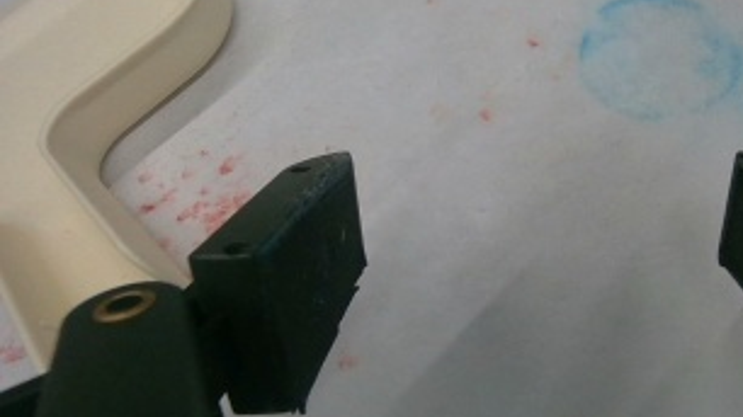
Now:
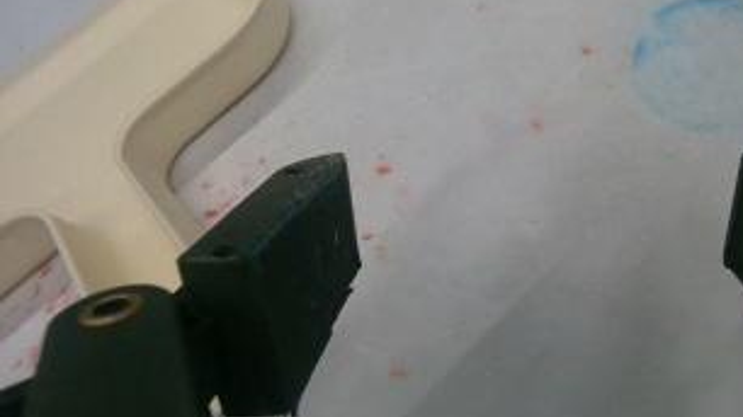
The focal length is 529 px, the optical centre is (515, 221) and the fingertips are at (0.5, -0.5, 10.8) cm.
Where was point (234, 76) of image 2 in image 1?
[172, 66]
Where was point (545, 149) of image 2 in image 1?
[493, 138]
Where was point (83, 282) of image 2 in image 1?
[5, 280]
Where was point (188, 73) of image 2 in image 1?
[121, 62]
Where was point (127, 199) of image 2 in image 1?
[54, 193]
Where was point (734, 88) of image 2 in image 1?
[675, 79]
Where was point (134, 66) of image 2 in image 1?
[63, 56]
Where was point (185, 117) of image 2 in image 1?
[119, 108]
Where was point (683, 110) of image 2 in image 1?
[627, 100]
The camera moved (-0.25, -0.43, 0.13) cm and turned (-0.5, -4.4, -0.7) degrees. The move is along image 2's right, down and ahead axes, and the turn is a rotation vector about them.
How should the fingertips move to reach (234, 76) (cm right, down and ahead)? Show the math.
Same point in image 1: (172, 66)
Lens distortion: small
With the camera's turn undone = (172, 66) rotated by (0.5, 4.4, 0.7) degrees = (228, 64)
Shift in y = 64 - 76 = -12 px
Pixels from centre = 64 - 221 = -157 px
Depth = (focal length * move down - pixels from centre * move ahead) / shift = (529 * (-0.43) - (-157) * 0.13) / (-12) = (-227.47 - (-20.41)) / (-12) = -207.06 / (-12) = 17.3 cm
Right of the camera = (x - centre x) * depth / focal length = (234 - 515) * 17.3 / 529 = -9.2 cm
Down from the camera = (y - centre y) * depth / focal length = (76 - 221) * 17.3 / 529 = -4.7 cm
From the fingertips = (right, down, depth) - fingertips = (-9.2, -4.7, 17.3) - (0.5, -0.5, 10.8) = (-9.7, -4.2, 6.5) cm
Would closing now pinch that exact spot? no
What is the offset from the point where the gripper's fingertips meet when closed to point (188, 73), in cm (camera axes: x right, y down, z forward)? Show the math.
Same point in image 1: (121, 62)
Lens distortion: small, but the parallax is too slight for a reliable depth
Estimated depth ~ 15.8 cm
Right of the camera ~ -9.9 cm
Down from the camera ~ -4.5 cm
From the fingertips = (right, down, depth) - fingertips = (-9.9, -4.5, 15.8) - (0.5, -0.5, 10.8) = (-10.4, -4.0, 5.0) cm
Would closing now pinch that exact spot? no
